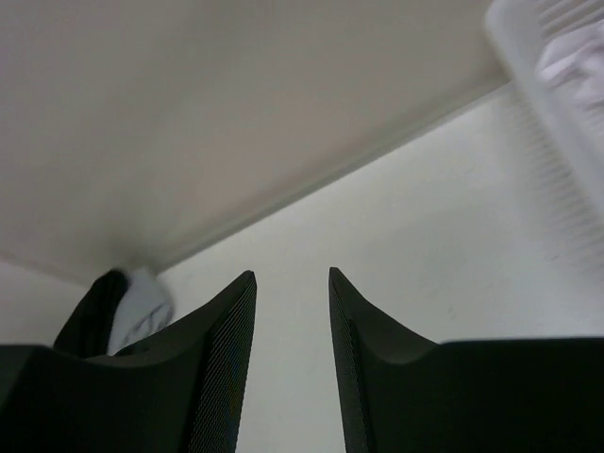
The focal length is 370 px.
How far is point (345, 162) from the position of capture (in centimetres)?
56.7

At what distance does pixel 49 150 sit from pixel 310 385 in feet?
1.61

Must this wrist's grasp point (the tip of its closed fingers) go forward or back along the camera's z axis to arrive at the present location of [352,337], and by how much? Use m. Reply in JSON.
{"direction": "back", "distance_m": 0.066}

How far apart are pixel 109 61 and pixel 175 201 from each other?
26.5 cm

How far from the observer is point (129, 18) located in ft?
1.25

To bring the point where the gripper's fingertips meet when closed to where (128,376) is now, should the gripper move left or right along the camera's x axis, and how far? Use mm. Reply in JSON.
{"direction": "left", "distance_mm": 16}

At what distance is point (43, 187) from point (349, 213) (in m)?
0.50

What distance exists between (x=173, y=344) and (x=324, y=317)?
1.328ft

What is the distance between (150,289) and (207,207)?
0.654 ft

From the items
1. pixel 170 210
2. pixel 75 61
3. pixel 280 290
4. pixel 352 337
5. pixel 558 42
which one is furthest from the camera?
pixel 170 210

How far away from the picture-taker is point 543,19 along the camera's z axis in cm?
35.4

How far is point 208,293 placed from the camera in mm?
643

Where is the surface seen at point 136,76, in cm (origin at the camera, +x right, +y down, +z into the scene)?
(-19.9, -18.2, 43.9)

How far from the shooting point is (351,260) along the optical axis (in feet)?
1.58

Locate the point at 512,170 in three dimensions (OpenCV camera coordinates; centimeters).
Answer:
(22.6, -6.4, 39.8)

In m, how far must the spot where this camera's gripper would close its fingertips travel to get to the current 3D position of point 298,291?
0.37

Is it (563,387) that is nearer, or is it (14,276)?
(563,387)

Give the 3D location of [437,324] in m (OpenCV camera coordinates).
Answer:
(0.137, 0.096, 0.377)

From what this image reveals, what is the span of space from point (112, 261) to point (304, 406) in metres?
0.59

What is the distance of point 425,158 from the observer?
47.8 cm

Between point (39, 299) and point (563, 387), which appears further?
point (39, 299)

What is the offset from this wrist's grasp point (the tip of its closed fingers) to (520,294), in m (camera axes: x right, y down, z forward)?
(0.206, 0.041, 0.192)

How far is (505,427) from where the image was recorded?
29mm

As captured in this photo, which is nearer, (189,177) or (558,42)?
(558,42)

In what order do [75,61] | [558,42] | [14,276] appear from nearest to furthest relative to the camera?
[558,42] → [75,61] → [14,276]

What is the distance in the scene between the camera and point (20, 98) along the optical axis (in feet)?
1.51

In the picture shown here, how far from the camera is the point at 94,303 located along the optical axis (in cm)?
68.4
